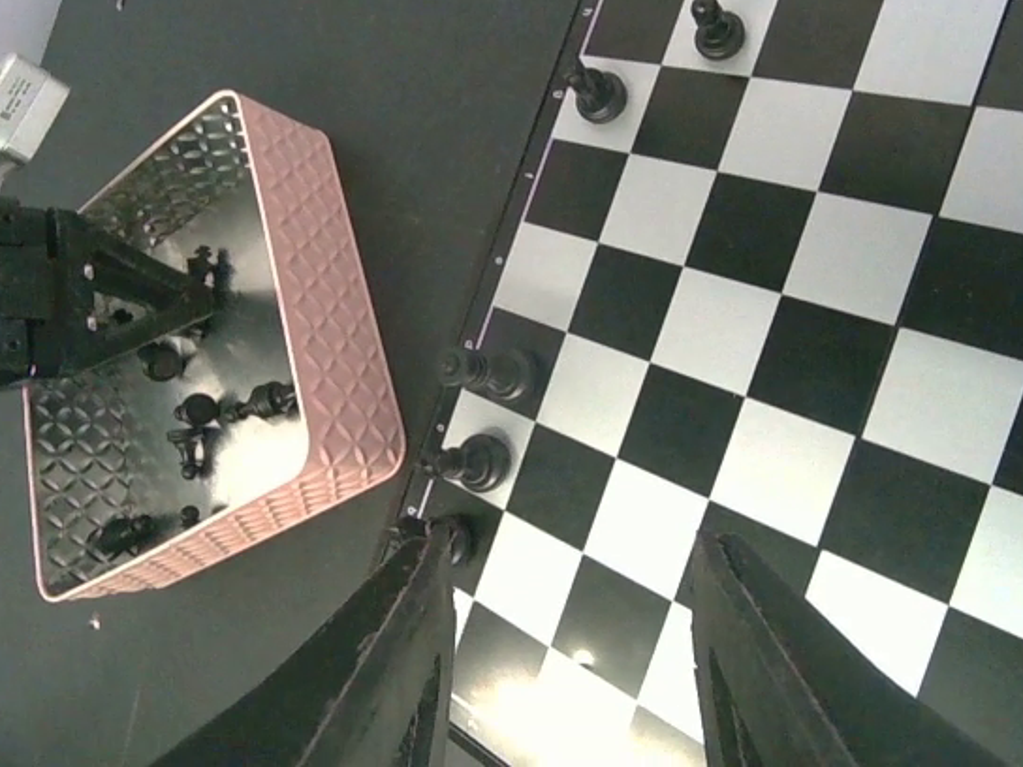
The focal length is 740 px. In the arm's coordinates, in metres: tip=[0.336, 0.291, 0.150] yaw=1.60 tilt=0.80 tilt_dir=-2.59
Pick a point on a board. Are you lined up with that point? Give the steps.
Board: at (832, 297)
Going straight down, the gripper lands at: (778, 526)
Offset right in the picture ≈ 0.019 m
Offset up in the picture ≈ 0.062 m
Picture right, in the arm's axes = (cos(yaw), sin(yaw)) = (cos(1.60), sin(1.60)) = (-0.029, 1.000)
Picture up, in the arm's axes = (-sin(yaw), cos(yaw)) = (-1.000, -0.029)
Move = offset right × picture right + offset up × picture up = 0.019 × (-0.029, 1.000) + 0.062 × (-1.000, -0.029) = (-0.063, 0.017) m
New position = tip + move = (0.336, 0.291) + (-0.063, 0.017) = (0.273, 0.308) m
Distance to move = √((-0.063)² + 0.017²) = 0.065 m
Lined up (within 0.02 m)? 0.065 ≥ 0.02, so no
